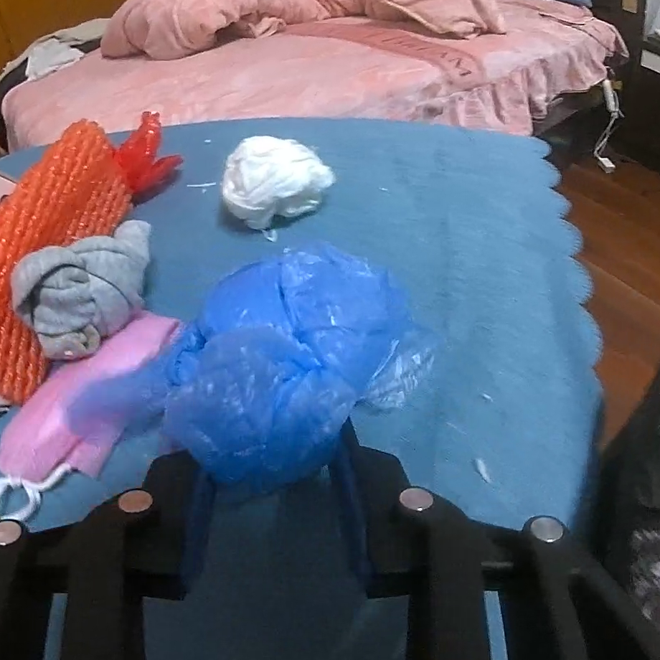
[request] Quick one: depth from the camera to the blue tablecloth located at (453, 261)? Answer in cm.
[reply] approx. 19.4 cm
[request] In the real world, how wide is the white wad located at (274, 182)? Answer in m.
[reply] approx. 0.052 m
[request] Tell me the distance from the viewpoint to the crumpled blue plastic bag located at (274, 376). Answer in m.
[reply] approx. 0.103 m
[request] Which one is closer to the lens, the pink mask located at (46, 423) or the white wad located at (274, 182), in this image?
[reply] the pink mask
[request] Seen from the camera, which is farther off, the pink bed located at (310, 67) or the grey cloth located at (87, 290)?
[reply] the pink bed
